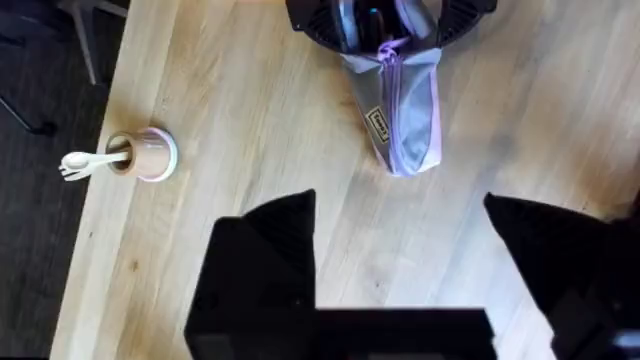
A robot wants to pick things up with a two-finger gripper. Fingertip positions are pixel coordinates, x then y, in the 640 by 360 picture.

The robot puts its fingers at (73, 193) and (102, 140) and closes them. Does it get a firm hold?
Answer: Yes

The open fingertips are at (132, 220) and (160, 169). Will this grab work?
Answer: No

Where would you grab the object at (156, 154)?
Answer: [[122, 124], [133, 185]]

